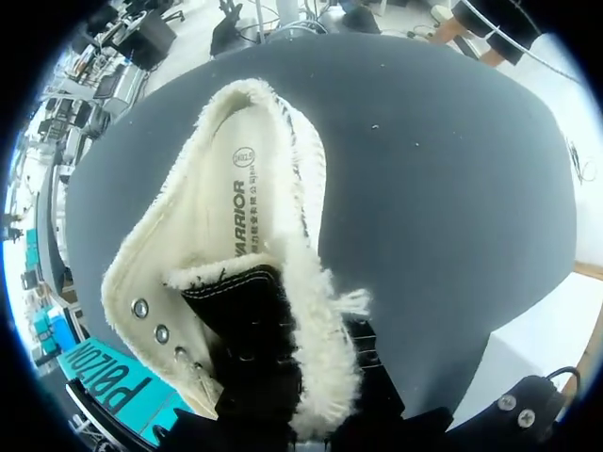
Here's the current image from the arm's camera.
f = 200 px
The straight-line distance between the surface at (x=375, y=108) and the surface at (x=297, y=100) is 6.5 cm.
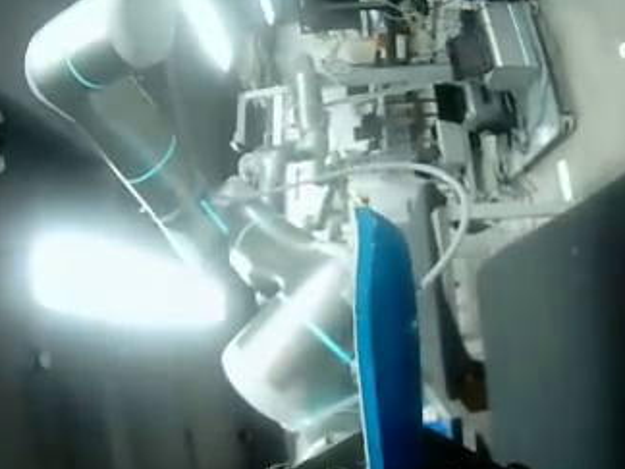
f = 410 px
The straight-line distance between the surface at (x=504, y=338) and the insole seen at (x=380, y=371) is 49.2 cm.
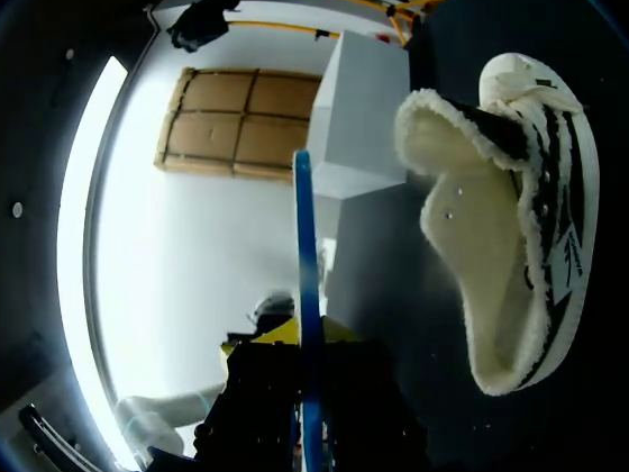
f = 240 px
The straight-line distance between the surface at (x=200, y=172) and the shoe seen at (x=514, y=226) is 163.0 cm.
